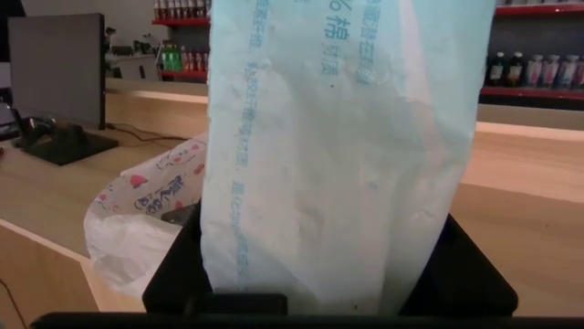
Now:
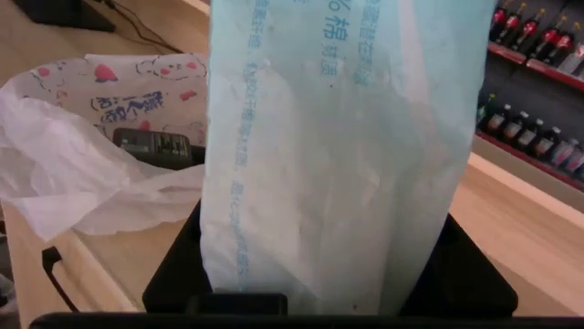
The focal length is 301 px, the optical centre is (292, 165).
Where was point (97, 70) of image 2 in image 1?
[132, 180]
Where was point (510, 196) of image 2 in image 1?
[477, 136]
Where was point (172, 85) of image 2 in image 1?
[186, 166]
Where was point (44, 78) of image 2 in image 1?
[104, 201]
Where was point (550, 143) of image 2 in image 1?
[520, 69]
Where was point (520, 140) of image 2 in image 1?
[493, 78]
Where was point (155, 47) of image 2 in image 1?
[156, 142]
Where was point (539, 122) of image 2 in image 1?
[502, 55]
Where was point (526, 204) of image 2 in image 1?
[492, 136]
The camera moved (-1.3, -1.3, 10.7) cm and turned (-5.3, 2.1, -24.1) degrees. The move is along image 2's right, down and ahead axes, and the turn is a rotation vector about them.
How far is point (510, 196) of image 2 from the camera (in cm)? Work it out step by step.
Same point in image 1: (477, 136)
Lens distortion: small
With the camera's turn undone = (477, 136) rotated by (5.3, -2.1, 24.1) degrees = (464, 184)
Disparity in x = 464 - 510 = -46 px
Pixels from centre = 464 - 292 = 172 px
Depth = (focal length · move right - pixels from centre · move ahead) / disparity = (301 · (-1.3) - 172 · 10.7) / (-46) = (-391.3 - 1840.4) / (-46) = -2231.7 / (-46) = 48.5 cm
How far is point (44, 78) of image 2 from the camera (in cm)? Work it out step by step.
Same point in image 1: (104, 201)
Lens distortion: small
With the camera's turn undone = (104, 201) rotated by (5.3, -2.1, 24.1) degrees = (95, 90)
Disparity in x = 95 - 44 = 51 px
Pixels from centre = 95 - 292 = -197 px
Depth = (focal length · move right - pixels from centre · move ahead) / disparity = (301 · (-1.3) - (-197) · 10.7) / 51 = (-391.3 - (-2107.9)) / 51 = 1716.6 / 51 = 33.7 cm
